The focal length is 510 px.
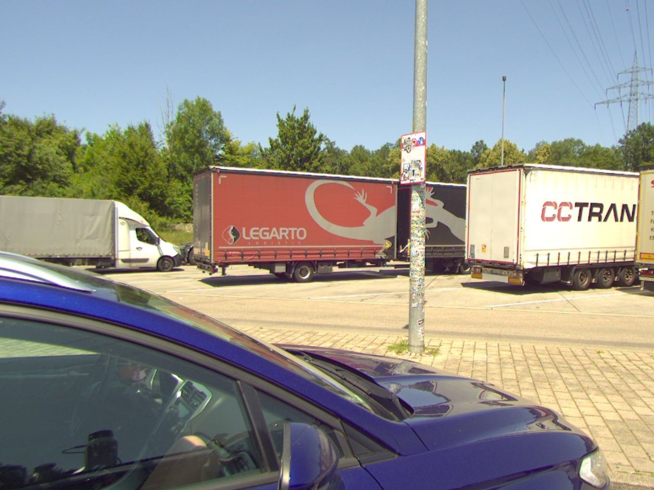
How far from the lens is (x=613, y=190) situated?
57.8 ft

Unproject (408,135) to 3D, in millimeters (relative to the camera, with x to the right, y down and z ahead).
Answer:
(1054, -1360, 6528)

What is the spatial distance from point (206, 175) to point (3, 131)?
29327mm

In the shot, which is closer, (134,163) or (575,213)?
(575,213)

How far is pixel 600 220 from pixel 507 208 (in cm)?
422

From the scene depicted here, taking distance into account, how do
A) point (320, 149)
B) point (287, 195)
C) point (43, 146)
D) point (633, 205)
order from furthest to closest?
point (320, 149)
point (43, 146)
point (287, 195)
point (633, 205)

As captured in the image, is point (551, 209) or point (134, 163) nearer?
point (551, 209)

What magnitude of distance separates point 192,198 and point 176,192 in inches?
940

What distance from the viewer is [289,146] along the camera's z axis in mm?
44767

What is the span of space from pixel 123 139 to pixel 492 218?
36.2m

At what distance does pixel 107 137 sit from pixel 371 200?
32.3 m

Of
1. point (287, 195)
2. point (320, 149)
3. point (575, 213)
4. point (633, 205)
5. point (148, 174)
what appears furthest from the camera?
point (320, 149)

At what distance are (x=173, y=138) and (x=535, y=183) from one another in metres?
37.1

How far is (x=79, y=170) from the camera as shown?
44.3m

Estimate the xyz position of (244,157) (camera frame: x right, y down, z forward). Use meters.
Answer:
(-7.00, -7.16, 43.63)

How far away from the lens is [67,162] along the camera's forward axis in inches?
1666

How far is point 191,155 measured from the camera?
1662 inches

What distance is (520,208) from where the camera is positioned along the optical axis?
15.6 metres

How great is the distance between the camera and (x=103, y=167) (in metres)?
40.1

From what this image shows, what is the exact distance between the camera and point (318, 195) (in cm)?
1943

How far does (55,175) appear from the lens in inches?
1563

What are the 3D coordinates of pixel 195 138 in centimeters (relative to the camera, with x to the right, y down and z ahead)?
(-1043, -812, 4076)
